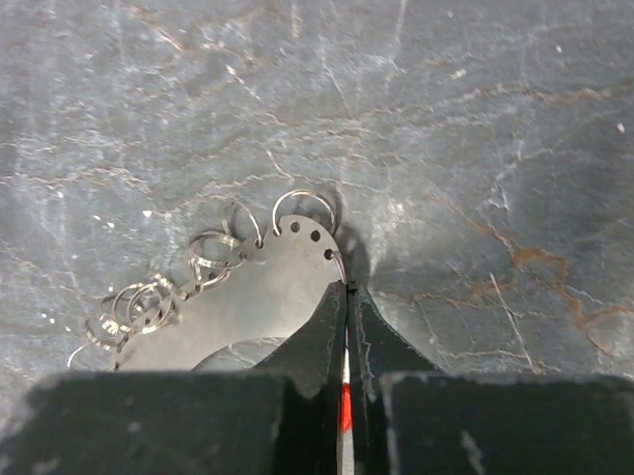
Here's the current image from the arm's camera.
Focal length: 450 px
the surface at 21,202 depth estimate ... 26.3 cm
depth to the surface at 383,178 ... 15.8 cm
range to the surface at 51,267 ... 25.7 cm
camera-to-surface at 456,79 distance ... 14.2 cm
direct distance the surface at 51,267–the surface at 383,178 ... 19.9 cm
